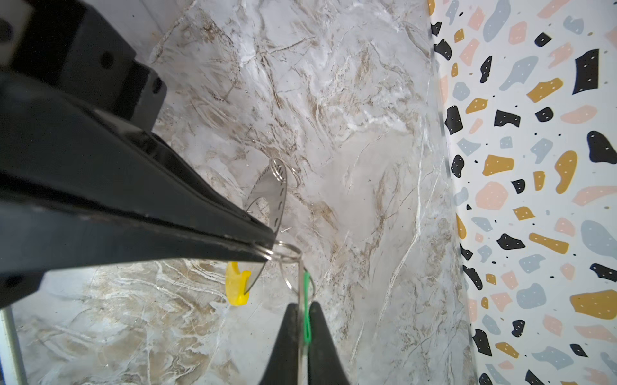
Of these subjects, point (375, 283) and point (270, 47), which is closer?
point (270, 47)

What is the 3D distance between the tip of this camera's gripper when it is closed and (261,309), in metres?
0.266

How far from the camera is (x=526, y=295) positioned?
43.1 centimetres

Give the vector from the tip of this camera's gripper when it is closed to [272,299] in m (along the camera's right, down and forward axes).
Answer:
(-0.047, 0.107, 0.237)

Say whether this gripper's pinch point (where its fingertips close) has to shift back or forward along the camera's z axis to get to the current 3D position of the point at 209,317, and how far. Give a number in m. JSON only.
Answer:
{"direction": "forward", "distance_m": 0.203}

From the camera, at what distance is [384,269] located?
0.415 meters

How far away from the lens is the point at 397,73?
1.455ft

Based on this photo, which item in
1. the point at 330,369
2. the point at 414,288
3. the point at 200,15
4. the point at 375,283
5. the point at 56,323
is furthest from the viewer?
the point at 414,288

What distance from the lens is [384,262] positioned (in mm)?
417

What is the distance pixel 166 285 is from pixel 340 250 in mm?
263

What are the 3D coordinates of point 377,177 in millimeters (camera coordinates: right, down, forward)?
(143, -22, 416)

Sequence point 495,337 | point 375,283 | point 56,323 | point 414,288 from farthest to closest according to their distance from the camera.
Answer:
1. point 495,337
2. point 414,288
3. point 375,283
4. point 56,323

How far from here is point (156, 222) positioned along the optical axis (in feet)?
0.225

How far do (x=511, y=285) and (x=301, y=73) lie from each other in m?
0.580

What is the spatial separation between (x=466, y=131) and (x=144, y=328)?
667 mm

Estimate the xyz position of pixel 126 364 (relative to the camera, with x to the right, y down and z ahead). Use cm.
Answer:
(-21.4, 19.8, 26.1)

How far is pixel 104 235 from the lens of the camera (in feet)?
0.198

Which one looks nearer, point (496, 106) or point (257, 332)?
point (257, 332)

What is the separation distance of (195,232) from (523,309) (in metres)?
0.643

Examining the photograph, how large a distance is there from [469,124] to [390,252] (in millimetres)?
322

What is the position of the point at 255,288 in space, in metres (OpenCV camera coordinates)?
(-0.071, 0.137, 0.322)

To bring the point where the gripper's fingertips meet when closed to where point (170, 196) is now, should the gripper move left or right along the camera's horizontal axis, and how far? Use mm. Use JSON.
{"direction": "left", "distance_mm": 40}

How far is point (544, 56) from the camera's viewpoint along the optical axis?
360mm

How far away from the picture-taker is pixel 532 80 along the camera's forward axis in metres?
0.377

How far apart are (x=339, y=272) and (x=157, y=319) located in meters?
0.270

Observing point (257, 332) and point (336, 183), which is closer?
point (257, 332)

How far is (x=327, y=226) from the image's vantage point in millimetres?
371
